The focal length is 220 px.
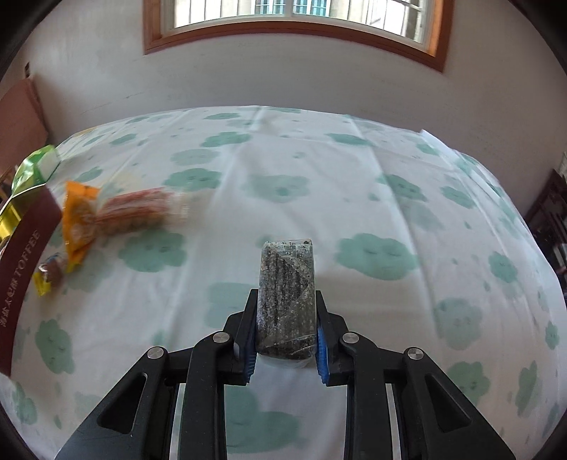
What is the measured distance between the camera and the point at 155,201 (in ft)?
0.526

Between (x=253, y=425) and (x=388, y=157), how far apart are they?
33.3cm

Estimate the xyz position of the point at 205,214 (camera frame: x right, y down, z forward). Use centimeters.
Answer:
(-6.7, -2.2, 17.7)

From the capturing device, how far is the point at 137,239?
6.10 inches

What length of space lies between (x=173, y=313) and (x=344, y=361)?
0.348 ft

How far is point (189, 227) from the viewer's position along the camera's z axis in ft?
0.547

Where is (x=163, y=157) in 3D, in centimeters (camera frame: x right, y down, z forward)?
(-15.9, -10.9, 24.2)

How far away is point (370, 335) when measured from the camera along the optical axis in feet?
0.390

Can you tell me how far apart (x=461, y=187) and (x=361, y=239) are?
0.246m

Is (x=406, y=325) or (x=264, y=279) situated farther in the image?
(x=406, y=325)

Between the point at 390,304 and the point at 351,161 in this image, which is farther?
the point at 351,161

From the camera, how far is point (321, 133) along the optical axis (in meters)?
0.302

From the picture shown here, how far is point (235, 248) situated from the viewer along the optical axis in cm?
15.6

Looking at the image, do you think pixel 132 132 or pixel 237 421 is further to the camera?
pixel 132 132

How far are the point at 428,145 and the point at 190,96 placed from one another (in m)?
1.106

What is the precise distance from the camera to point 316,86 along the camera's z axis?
2.700ft

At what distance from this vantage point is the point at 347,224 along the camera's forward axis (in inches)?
7.05

